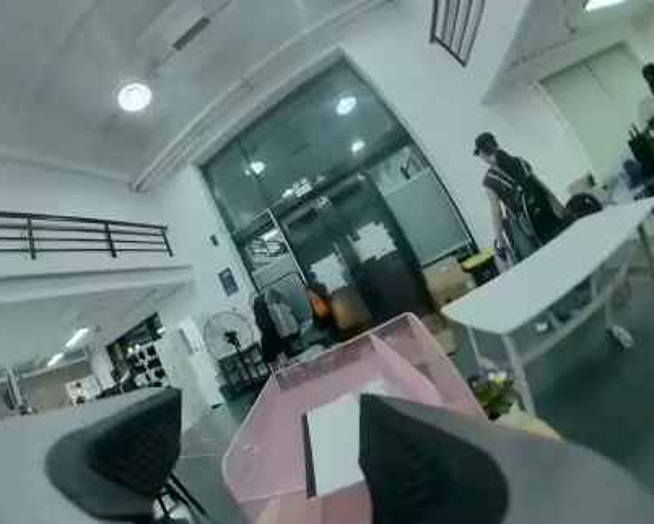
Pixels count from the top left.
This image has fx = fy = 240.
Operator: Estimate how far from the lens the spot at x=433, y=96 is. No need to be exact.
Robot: about 321 centimetres
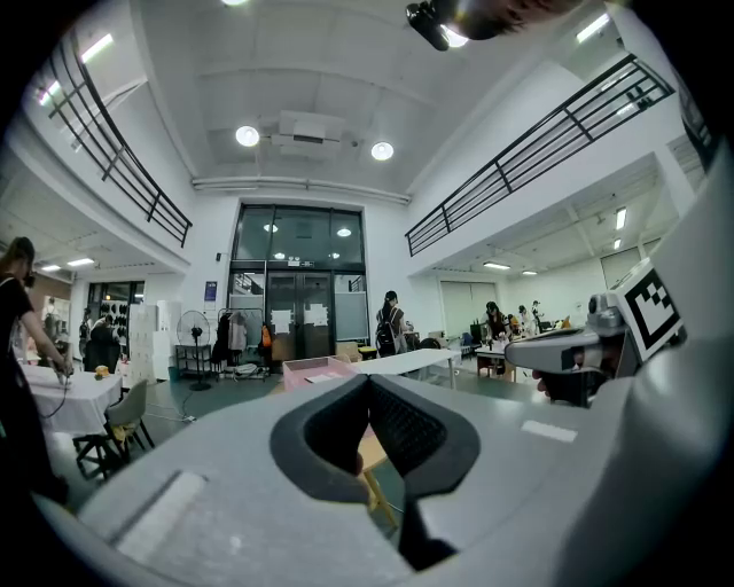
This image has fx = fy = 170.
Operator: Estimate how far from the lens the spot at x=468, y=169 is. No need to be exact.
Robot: about 276 centimetres
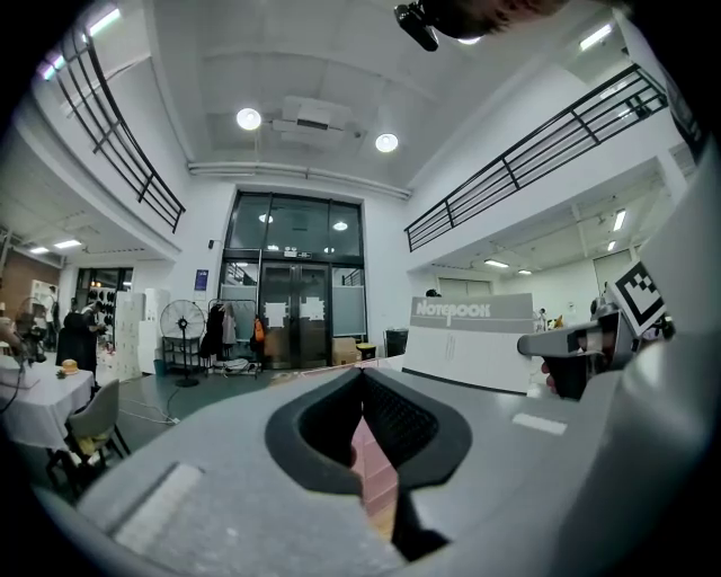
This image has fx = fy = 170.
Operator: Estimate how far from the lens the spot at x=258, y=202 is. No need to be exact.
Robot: about 371 centimetres
